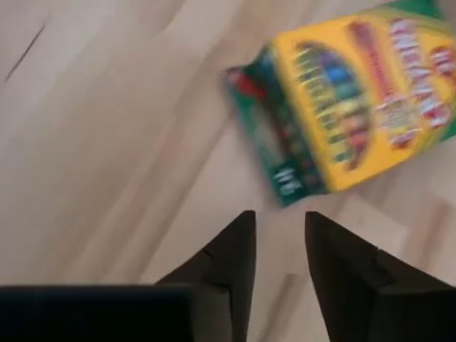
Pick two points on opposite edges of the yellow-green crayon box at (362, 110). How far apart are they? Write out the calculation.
Physical size ≈ 7.4 cm
Edge pixels: (321, 23), (389, 168)
Apparent size = √((389 − 321)² + (168 − 23)²) = 160 px
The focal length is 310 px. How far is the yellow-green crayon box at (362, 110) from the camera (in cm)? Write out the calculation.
Distance = focal length × physical size / apparent size = 310 × 7.4 / 160 = 14.3 cm
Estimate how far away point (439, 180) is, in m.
0.183
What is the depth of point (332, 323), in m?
0.082
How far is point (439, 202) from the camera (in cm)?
18.2
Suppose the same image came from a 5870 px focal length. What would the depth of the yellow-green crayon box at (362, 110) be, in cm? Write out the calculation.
Distance = focal length × physical size / apparent size = 5870 × 7.4 / 160 = 271.5 cm
